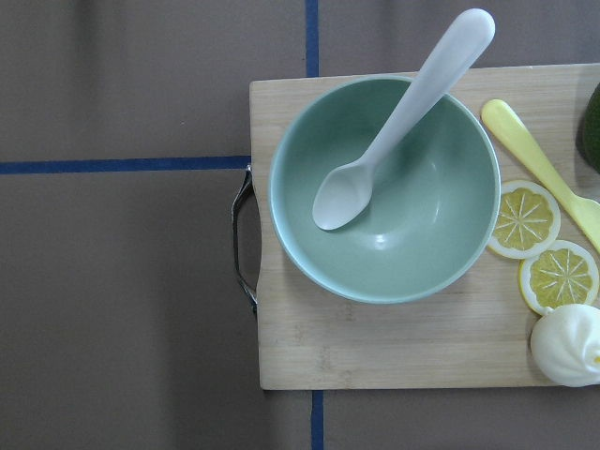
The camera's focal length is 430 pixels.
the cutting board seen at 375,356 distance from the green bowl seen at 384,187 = 12.9 centimeters
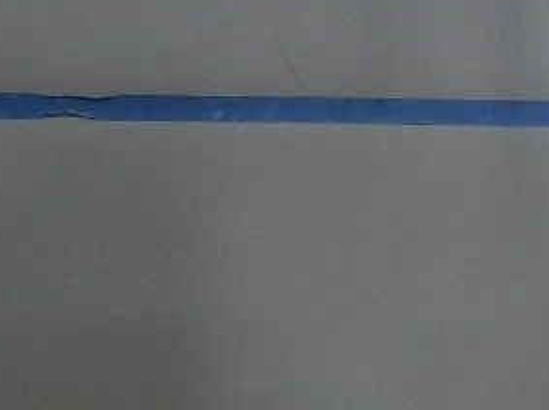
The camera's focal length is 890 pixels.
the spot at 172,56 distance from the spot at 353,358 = 13.4 centimeters
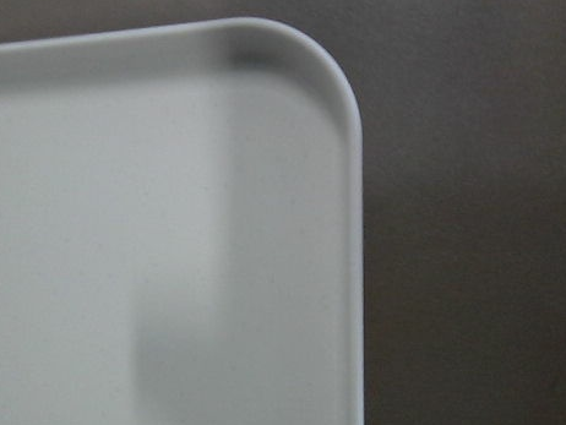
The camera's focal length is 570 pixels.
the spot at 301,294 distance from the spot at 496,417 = 7.7 centimeters
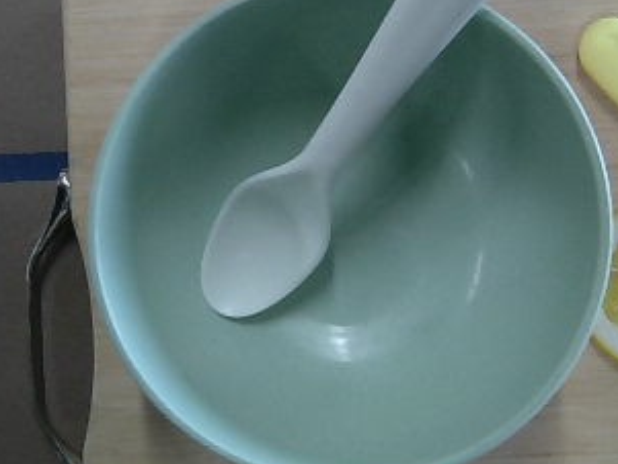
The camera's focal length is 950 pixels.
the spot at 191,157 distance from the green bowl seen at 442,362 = 9.6 centimeters
